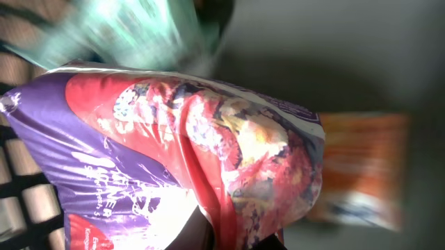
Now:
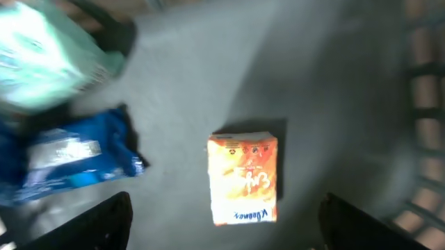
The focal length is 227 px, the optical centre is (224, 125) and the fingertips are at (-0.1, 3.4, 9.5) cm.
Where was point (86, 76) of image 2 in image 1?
[185, 46]
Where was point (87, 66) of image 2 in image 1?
[187, 35]
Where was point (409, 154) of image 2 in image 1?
out of view
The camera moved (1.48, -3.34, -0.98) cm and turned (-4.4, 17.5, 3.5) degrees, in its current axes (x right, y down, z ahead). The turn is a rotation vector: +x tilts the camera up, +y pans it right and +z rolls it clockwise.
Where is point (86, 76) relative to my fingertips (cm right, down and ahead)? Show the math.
In image 1: (185, 46)
Lens distortion: small
Corrected for the turn = (185, 46) rotated by (4.4, -17.5, -3.5) degrees = (98, 21)
Parallax in y = 21 - 76 = -55 px
Pixels from centre = 21 - 125 = -104 px
Depth = (focal length * move down - pixels from centre * move ahead) / parallax = (227 * (-3.34) - (-104) * (-0.98)) / (-55) = (-758.18 - 101.92) / (-55) = -860.1 / (-55) = 15.6 cm
Right of the camera = (x - centre x) * depth / focal length = (86 - 224) * 15.6 / 227 = -9.5 cm
Down from the camera = (y - centre y) * depth / focal length = (76 - 125) * 15.6 / 227 = -3.4 cm
Offset = (right, down, depth) - fingertips = (-9.5, -3.4, 15.6) - (-0.1, 3.4, 9.5) = (-9.4, -6.8, 6.1) cm
Would closing now pinch that exact spot? no
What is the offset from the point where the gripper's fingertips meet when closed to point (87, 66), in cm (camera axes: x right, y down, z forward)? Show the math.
In image 1: (187, 35)
Lens distortion: small
Corrected for the turn = (187, 35) rotated by (4.4, -17.5, -3.5) degrees = (99, 8)
Parallax in y = 8 - 66 = -58 px
Pixels from centre = 8 - 125 = -117 px
Depth = (focal length * move down - pixels from centre * move ahead) / parallax = (227 * (-3.34) - (-117) * (-0.98)) / (-58) = (-758.18 - 114.66) / (-58) = -872.84 / (-58) = 15.0 cm
Right of the camera = (x - centre x) * depth / focal length = (87 - 224) * 15.0 / 227 = -9.1 cm
Down from the camera = (y - centre y) * depth / focal length = (66 - 125) * 15.0 / 227 = -3.9 cm
Offset = (right, down, depth) - fingertips = (-9.1, -3.9, 15.0) - (-0.1, 3.4, 9.5) = (-9.0, -7.3, 5.5) cm
Would closing now pinch that exact spot? no
